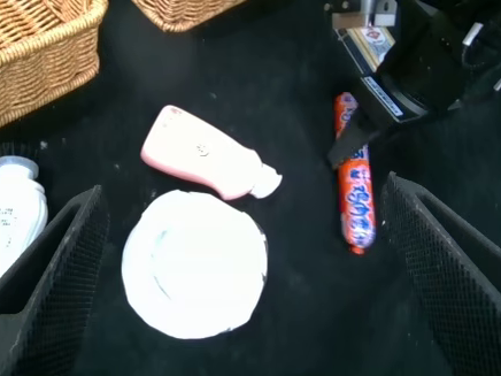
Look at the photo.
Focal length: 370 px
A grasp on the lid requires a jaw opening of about 0.10 m.
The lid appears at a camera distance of 0.25 m.
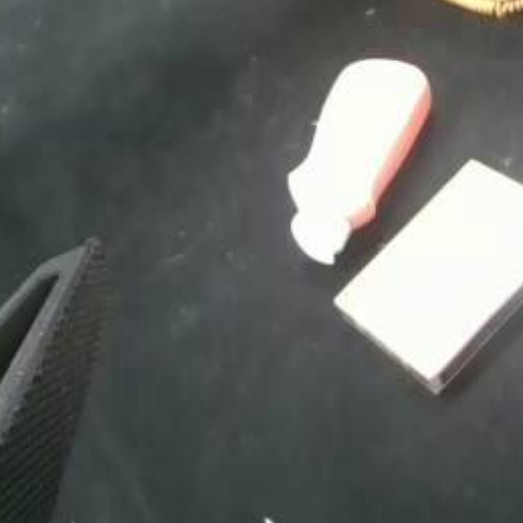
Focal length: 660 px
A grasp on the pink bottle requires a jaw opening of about 0.05 m.
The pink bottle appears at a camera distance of 0.33 m.
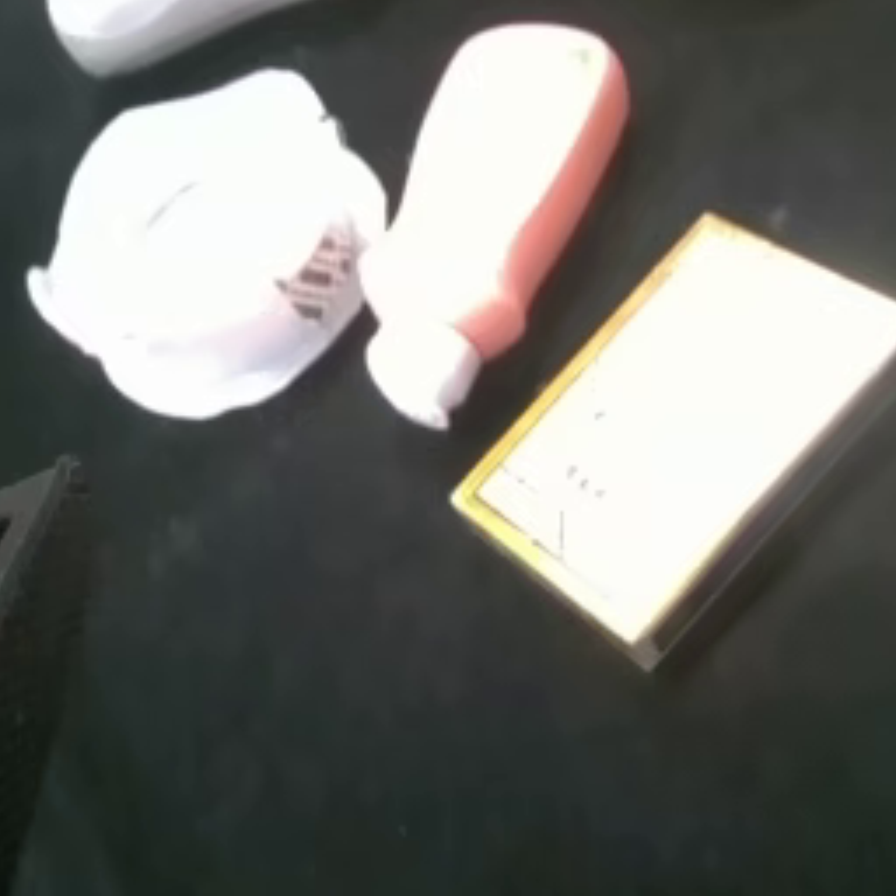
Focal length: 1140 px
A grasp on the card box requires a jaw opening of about 0.07 m.
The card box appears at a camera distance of 0.26 m.
